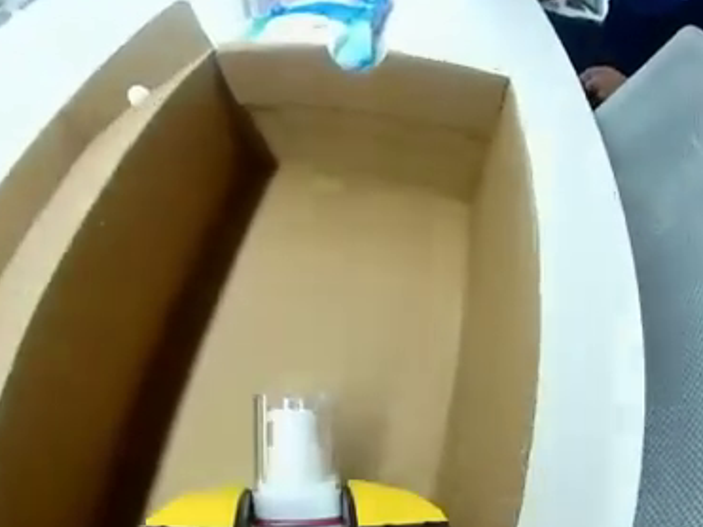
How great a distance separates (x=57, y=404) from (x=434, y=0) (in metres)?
0.56

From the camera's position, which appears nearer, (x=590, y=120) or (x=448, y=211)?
(x=448, y=211)

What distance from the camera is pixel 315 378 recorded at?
0.18m

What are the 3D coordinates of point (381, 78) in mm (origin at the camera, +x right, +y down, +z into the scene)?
(17, -92, 185)

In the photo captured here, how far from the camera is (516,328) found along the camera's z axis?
0.12 metres

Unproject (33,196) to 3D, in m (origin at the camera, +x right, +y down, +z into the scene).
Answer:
(-0.221, -0.056, 0.215)

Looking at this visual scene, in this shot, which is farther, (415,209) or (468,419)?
(415,209)

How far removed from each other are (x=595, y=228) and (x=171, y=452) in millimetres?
294

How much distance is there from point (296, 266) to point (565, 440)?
0.17 metres

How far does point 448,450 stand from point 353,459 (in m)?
0.04

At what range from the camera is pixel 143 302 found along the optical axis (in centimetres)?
16.1

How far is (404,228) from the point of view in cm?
23.0

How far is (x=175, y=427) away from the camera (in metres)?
0.16

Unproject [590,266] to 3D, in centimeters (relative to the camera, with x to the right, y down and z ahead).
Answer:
(15.6, -0.3, 22.7)

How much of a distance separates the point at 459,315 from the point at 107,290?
0.17 meters

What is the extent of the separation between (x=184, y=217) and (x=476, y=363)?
6.03 inches

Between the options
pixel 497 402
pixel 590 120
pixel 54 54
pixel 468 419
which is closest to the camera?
pixel 497 402

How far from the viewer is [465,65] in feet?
0.56

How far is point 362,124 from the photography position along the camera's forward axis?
0.21m

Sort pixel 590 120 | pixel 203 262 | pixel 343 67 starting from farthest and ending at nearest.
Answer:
pixel 590 120 → pixel 203 262 → pixel 343 67

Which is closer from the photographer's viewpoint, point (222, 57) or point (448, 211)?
point (222, 57)

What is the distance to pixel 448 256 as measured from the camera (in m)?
0.22

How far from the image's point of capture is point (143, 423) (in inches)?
6.33
